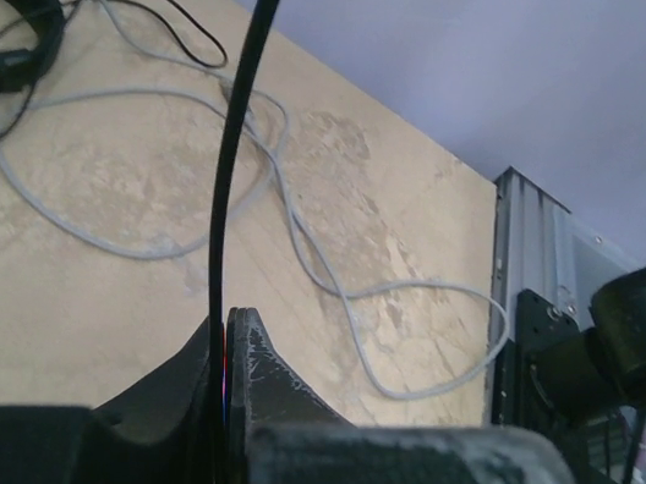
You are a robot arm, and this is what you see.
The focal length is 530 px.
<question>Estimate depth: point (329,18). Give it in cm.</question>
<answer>About 60.5cm.</answer>
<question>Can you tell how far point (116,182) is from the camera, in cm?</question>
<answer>36.2cm, roughly.</answer>
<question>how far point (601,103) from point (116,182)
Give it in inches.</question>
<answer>The distance is about 20.4in.</answer>
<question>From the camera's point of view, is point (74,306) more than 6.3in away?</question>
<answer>Yes.</answer>
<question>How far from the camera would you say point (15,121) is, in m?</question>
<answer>About 0.334m from the camera.</answer>
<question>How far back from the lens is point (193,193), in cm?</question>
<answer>Close to 39.4cm.</answer>
